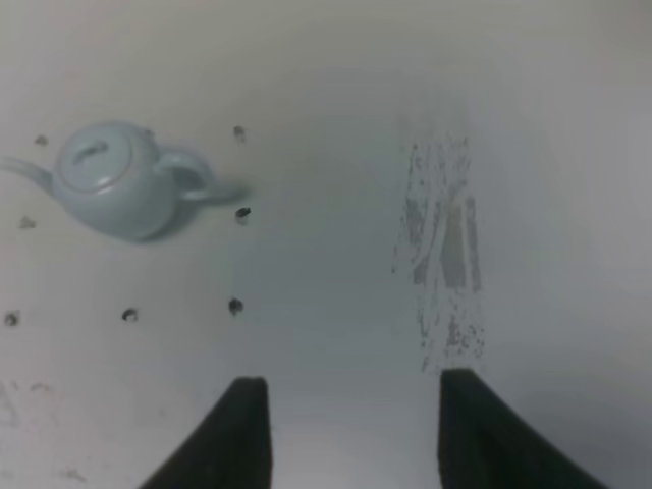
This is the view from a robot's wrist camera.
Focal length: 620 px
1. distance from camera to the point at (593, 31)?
45.2 cm.
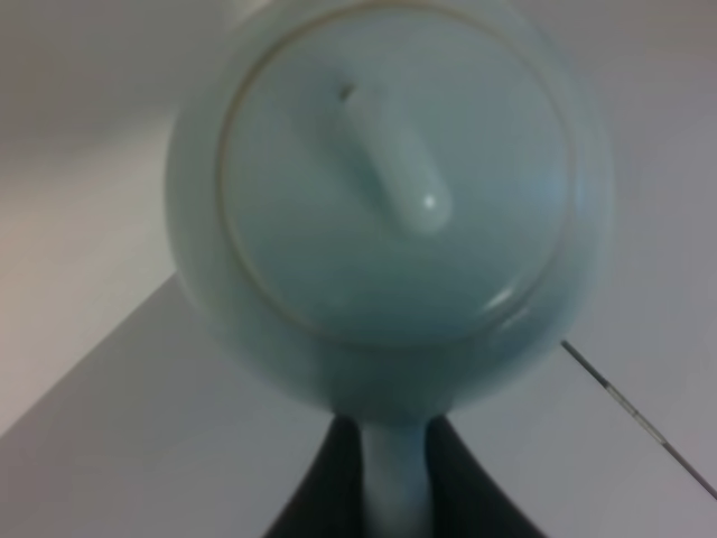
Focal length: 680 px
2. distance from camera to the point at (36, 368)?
27.5 cm.
